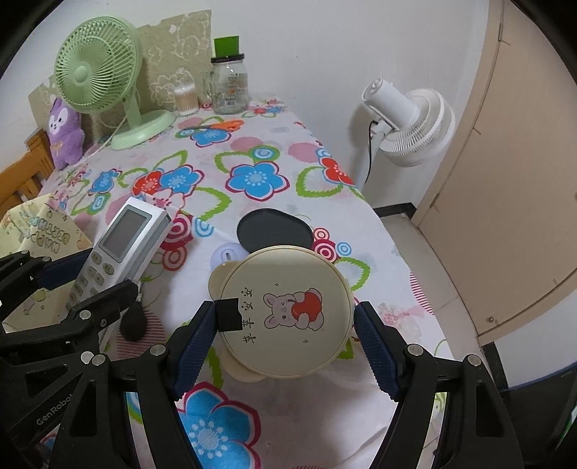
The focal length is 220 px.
Q: Does the point at (225,127) or the black oval tray near (274,231) sit farther from the camera?
Options: the point at (225,127) | the black oval tray near (274,231)
A: the point at (225,127)
Q: Using depth, how far is the black oval tray near (274,231) from the point at (396,119)?
Options: 31 cm | 55 cm
A: 55 cm
Q: What's the range from the camera to the point at (322,269)?
Options: 4 cm | 7 cm | 12 cm
A: 12 cm
Q: Determine whether the point at (395,139) is positioned at a distance of less than 30 cm from the camera.
Options: Yes | No
A: No
Q: Which sits in front relative to the camera, the point at (116,308) or the point at (396,119)?
Options: the point at (396,119) | the point at (116,308)
A: the point at (116,308)
